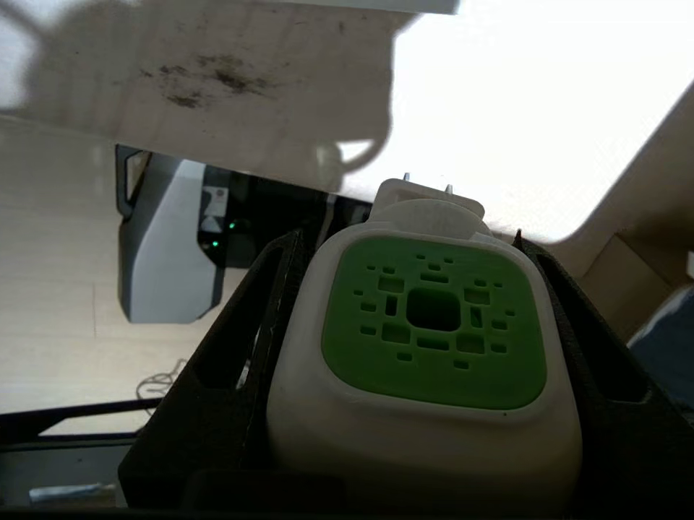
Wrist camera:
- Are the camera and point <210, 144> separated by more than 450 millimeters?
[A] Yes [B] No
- B
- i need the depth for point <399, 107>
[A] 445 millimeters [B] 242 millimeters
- B
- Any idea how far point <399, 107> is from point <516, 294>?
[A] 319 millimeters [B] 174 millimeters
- B
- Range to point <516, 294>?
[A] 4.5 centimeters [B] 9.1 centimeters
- B
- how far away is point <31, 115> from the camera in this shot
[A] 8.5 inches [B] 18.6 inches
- A
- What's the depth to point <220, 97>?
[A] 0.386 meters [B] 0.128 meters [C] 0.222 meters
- C
